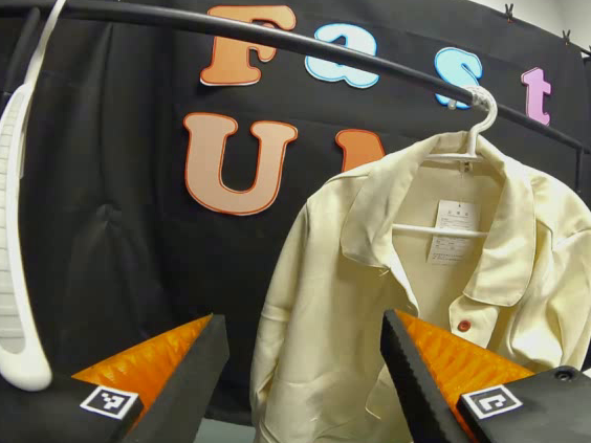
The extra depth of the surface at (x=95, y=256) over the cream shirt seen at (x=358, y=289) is 45 centimetres.
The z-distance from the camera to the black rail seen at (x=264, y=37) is 23 centimetres.
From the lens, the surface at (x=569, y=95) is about 83 centimetres away.
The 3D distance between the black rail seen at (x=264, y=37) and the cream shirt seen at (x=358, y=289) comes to 33 centimetres.
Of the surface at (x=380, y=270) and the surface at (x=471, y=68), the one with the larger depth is the surface at (x=471, y=68).
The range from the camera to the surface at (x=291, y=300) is 41 centimetres.
